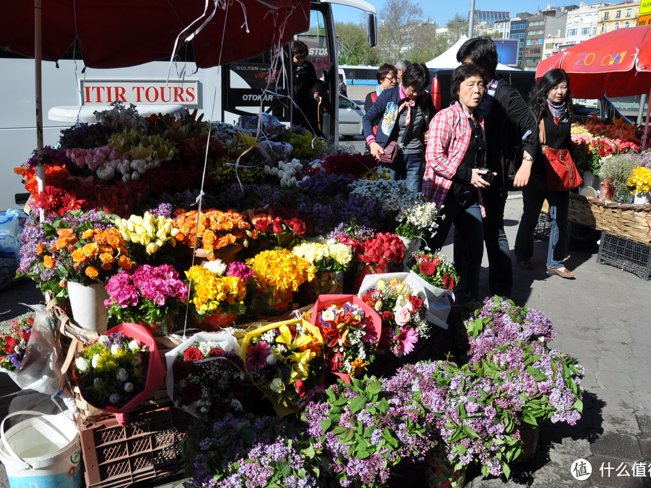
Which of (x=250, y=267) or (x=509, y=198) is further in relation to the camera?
(x=509, y=198)

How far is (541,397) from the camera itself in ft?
8.77

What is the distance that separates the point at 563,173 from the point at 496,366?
307 centimetres

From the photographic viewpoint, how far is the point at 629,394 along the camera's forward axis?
3.58m

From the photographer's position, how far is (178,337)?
8.88 feet

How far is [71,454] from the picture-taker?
2.48 meters

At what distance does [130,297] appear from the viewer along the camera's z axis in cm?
249

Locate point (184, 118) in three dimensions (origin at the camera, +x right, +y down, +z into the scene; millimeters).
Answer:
(-1070, -948, 4057)

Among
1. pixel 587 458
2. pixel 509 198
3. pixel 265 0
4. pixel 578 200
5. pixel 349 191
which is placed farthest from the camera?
pixel 509 198

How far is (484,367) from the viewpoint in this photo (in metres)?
2.90

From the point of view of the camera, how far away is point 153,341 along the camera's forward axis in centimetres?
246

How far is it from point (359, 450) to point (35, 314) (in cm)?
201

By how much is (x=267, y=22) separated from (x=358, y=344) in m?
2.30

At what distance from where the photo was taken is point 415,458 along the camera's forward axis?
101 inches

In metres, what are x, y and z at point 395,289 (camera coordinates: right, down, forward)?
(0.39, 0.26, 3.04)

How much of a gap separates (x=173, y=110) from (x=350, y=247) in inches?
142

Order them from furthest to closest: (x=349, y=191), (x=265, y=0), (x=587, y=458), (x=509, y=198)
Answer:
1. (x=509, y=198)
2. (x=349, y=191)
3. (x=587, y=458)
4. (x=265, y=0)

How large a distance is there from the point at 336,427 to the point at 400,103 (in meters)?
3.71

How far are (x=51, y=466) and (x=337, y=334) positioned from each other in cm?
144

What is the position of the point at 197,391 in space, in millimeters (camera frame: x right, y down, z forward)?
(-578, 666, 2428)

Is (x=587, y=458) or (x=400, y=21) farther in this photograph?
(x=400, y=21)

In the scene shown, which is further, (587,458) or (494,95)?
(494,95)

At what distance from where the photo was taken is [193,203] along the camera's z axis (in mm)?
3156
